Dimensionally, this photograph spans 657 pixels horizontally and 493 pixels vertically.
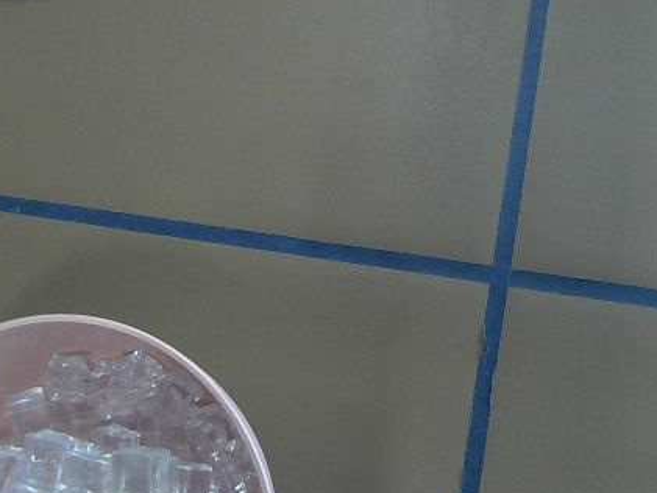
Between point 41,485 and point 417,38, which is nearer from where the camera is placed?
point 41,485

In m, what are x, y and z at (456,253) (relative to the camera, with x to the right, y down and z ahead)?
(0.072, 0.004, 0.405)

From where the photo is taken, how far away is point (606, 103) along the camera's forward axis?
40.6cm

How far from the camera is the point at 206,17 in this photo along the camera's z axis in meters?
0.447

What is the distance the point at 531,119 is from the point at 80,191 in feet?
0.888

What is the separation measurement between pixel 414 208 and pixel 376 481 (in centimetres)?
15.3

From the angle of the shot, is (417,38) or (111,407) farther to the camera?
(417,38)

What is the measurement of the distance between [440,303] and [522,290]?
45 millimetres

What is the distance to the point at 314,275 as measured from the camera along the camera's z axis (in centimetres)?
41.4

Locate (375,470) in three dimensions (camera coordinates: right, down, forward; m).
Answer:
(0.026, 0.123, 0.393)

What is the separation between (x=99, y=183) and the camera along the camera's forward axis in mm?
440

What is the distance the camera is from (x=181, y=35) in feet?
1.469

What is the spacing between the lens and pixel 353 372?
40.2 centimetres

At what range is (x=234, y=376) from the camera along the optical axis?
1.349 ft

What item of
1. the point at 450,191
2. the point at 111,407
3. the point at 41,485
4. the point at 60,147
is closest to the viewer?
the point at 41,485

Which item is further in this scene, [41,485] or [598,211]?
[598,211]

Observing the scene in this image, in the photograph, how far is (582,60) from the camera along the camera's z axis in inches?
16.22

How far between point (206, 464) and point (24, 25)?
0.986ft

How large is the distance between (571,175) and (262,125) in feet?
0.592

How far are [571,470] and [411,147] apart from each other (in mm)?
198

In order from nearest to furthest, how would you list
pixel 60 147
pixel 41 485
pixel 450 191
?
pixel 41 485
pixel 450 191
pixel 60 147

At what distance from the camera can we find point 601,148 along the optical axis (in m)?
0.403

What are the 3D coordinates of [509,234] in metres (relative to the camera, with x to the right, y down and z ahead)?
(0.101, -0.007, 0.402)
